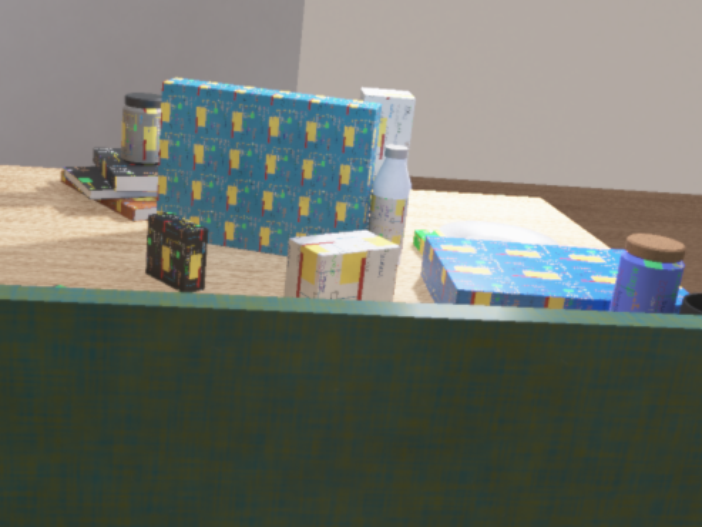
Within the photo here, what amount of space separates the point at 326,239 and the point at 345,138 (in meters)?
0.175

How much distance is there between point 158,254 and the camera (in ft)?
3.764

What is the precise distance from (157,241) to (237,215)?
17.7cm

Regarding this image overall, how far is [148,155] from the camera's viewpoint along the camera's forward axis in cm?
146.6

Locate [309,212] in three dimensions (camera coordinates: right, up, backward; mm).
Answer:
(-55, 68, -1280)

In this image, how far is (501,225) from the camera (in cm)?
152.9

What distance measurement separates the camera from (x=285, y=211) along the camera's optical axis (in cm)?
128.5

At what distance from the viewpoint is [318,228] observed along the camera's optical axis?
128.4cm

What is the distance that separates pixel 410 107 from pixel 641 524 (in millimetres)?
906

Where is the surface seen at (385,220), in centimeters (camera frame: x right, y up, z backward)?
(4.5, 5.8, -128.7)

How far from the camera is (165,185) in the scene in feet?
4.282

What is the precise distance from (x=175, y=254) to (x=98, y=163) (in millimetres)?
464

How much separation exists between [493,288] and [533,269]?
0.106 meters

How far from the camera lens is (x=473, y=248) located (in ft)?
4.063

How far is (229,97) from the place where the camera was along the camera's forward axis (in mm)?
1254

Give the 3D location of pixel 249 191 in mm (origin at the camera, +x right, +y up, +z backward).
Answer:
(-136, 97, -1286)

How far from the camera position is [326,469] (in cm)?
50.3

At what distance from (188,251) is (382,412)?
2.135 feet
